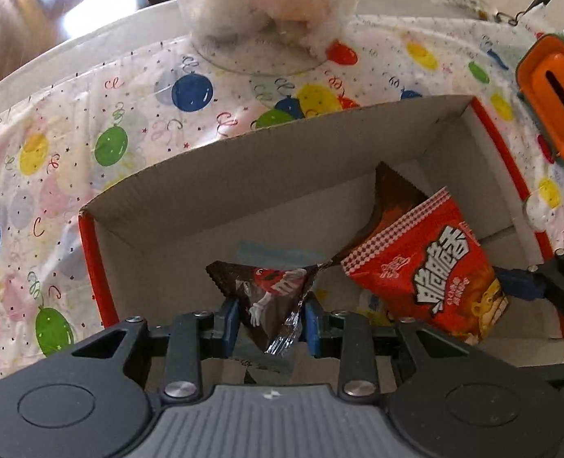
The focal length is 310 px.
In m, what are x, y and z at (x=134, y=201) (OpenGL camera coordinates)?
(-0.083, 0.015, -0.158)

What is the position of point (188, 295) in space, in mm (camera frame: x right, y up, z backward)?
(-73, -53, -230)

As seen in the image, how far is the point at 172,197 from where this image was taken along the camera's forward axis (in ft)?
0.57

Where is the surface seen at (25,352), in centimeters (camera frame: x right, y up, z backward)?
(-24.3, -12.0, -19.6)

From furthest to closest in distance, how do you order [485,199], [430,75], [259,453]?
[430,75] > [485,199] > [259,453]

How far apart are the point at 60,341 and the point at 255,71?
0.33m

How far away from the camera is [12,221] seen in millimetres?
228

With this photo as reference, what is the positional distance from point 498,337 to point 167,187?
31.7 centimetres

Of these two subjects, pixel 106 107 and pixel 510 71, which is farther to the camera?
pixel 510 71

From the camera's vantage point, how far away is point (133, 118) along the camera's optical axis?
27.0 cm

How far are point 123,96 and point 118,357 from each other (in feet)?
0.99

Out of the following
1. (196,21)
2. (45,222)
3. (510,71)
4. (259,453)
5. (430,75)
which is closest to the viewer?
(259,453)

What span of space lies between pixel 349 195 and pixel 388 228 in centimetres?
8.1

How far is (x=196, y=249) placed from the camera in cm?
24.0

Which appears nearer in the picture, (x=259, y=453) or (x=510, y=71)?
(x=259, y=453)

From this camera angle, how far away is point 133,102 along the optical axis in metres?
0.28

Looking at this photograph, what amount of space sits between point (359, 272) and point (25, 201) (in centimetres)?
32.4

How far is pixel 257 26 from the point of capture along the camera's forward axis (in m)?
0.26

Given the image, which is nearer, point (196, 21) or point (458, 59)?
point (196, 21)

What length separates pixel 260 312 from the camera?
139 millimetres

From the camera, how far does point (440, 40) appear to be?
0.36 metres

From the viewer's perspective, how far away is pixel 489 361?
0.06 metres

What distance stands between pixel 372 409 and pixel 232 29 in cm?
33.3
